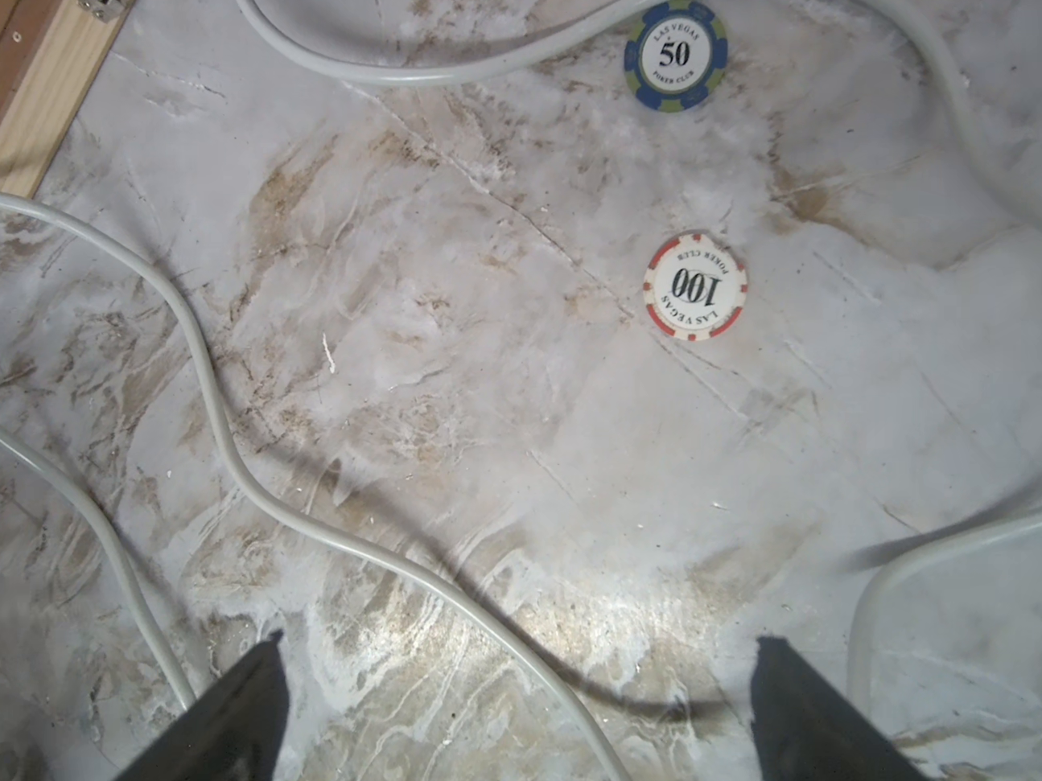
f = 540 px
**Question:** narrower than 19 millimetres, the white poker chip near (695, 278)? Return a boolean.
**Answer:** False

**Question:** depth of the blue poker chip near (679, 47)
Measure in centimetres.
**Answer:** 21.5 centimetres

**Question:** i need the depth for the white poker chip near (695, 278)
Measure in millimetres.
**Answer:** 217 millimetres

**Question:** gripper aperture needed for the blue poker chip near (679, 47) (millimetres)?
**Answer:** 39 millimetres

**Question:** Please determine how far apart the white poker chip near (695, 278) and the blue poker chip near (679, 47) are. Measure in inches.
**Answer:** 3.4 inches

